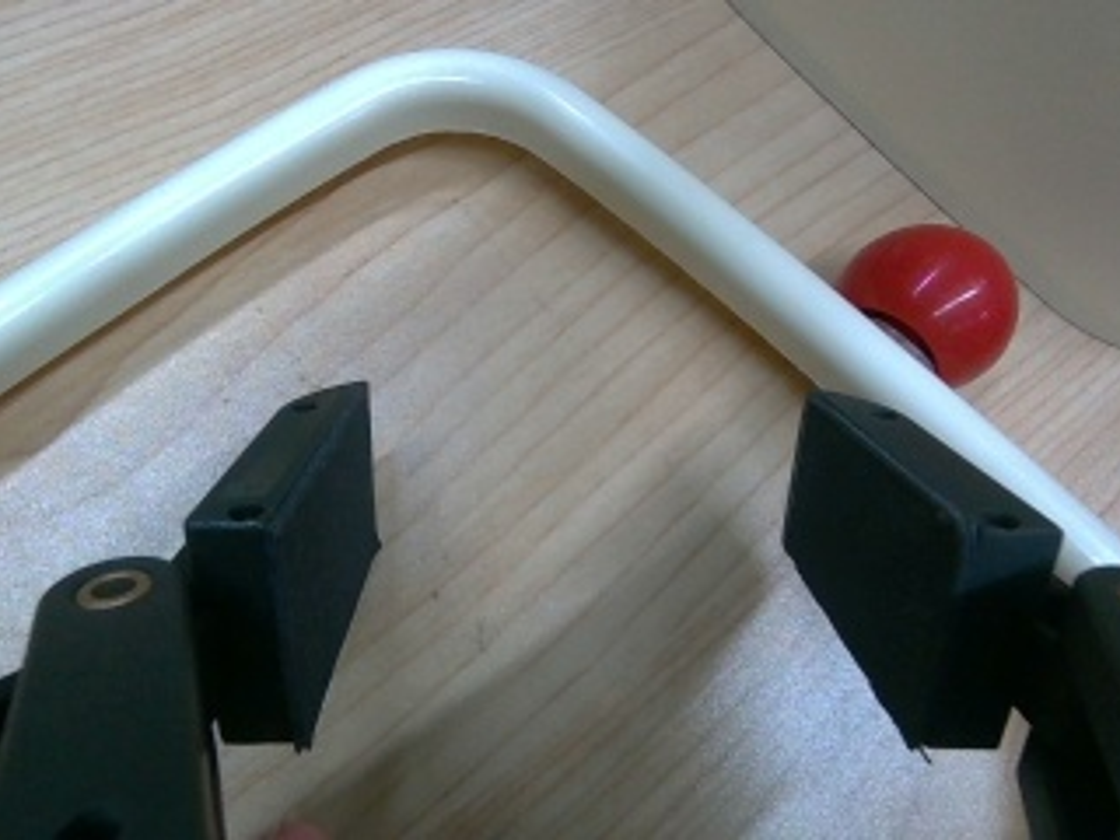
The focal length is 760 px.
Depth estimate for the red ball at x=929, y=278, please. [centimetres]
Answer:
10.7
